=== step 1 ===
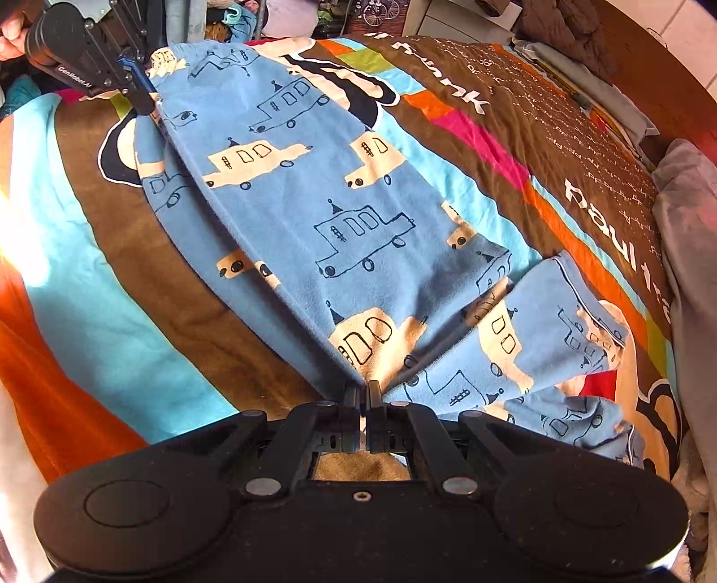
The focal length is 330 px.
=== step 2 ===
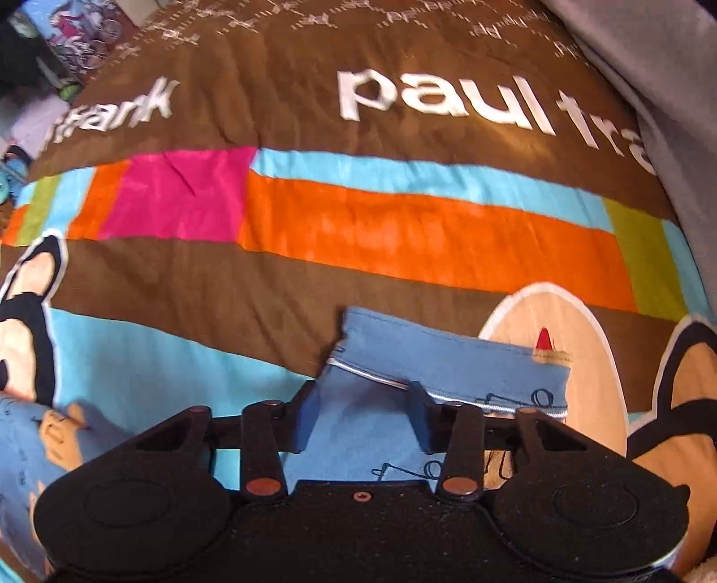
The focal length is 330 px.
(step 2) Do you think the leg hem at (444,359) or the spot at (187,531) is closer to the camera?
spot at (187,531)
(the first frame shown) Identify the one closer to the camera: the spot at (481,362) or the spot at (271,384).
spot at (271,384)
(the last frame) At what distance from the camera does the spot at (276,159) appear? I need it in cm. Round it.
22
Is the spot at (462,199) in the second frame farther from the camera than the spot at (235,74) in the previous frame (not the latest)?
No
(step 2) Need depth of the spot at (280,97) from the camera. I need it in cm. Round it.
24
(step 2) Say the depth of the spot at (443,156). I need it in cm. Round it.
21
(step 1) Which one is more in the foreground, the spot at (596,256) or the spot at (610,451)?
spot at (610,451)
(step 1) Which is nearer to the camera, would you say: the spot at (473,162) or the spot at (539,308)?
spot at (539,308)
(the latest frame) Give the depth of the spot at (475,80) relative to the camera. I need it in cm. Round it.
23
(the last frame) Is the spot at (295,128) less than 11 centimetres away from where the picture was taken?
No
